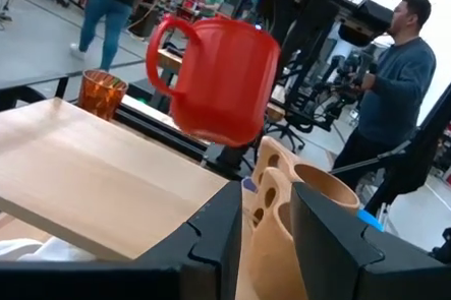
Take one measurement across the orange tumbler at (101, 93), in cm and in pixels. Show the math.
True size ≈ 7.9 cm
Edge pixels: (82, 84), (119, 102)
Size in pixels = √((119 - 82)² + (102 - 84)²) = 41 px
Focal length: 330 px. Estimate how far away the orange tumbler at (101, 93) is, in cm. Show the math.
Depth = focal length · true size / size in pixels = 330 · 7.9 / 41 = 63.6 cm
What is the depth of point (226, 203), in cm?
8.7
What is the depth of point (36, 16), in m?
4.45
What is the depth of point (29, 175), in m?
0.28
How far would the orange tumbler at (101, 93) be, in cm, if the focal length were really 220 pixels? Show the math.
Depth = focal length · true size / size in pixels = 220 · 7.9 / 41 = 42.4 cm
